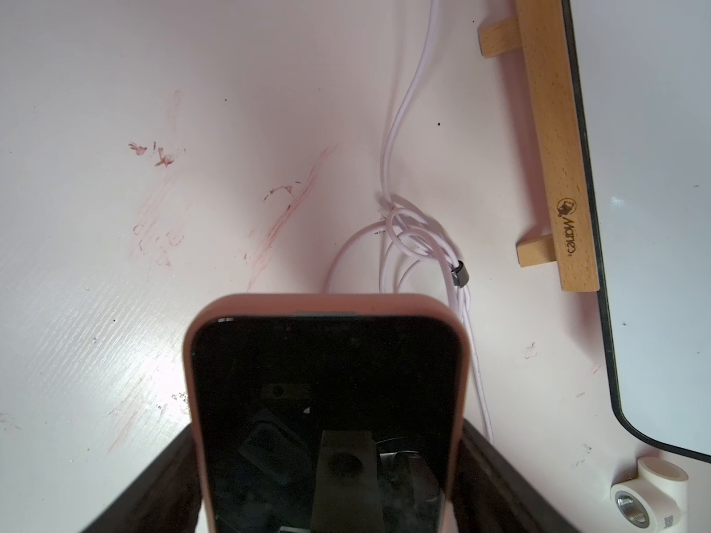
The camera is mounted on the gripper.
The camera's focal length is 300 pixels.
**What's the depth of the spot at (x=86, y=333) in this frame in millimeters?**
172

**How do the spot at (x=654, y=405) and the spot at (x=231, y=488) compare, which is closer to the camera?**
spot at (x=231, y=488)

**Judge whether the spot at (x=24, y=39) lies more than 96 mm away from the camera.**
Yes.

**whats closer to the camera the spot at (x=136, y=439) or the spot at (x=681, y=418)**
spot at (x=136, y=439)

**The spot at (x=225, y=66) — depth in millimeters?**
182

**Find the distance between the spot at (x=225, y=66) and the spot at (x=231, y=488). (Unit: millimeters)**
209

